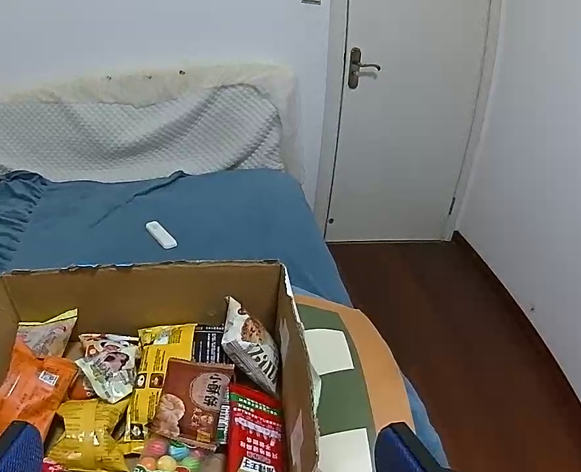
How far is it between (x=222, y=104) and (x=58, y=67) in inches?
26.60

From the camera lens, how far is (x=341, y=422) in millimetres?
351

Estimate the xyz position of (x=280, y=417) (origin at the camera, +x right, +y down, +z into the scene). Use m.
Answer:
(-0.005, 0.172, 0.362)

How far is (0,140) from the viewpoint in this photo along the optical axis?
1.33m

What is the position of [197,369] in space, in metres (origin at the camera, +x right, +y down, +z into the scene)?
(-0.085, 0.124, 0.358)

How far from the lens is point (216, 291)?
427 mm

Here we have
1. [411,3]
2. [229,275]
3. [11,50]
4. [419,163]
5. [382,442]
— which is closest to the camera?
[382,442]

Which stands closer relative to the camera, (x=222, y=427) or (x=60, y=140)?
(x=222, y=427)

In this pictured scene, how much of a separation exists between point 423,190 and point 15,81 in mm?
1952

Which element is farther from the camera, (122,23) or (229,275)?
(122,23)

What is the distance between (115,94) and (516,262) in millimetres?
1909

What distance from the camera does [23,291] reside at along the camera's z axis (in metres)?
0.39

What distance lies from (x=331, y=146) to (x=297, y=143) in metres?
0.19

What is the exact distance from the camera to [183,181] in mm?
1534

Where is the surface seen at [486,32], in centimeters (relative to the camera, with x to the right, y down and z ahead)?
(97.9, -99.8, 161.6)

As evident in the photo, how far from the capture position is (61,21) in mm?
1230

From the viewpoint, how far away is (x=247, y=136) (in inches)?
62.92

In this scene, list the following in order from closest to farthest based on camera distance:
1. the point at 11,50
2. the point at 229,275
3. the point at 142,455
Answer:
1. the point at 142,455
2. the point at 229,275
3. the point at 11,50

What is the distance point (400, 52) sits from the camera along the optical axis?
1622 millimetres

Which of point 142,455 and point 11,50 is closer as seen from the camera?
point 142,455

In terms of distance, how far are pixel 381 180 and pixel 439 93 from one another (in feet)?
1.74

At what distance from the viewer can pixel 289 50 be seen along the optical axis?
5.043ft

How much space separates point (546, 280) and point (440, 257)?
2.136ft
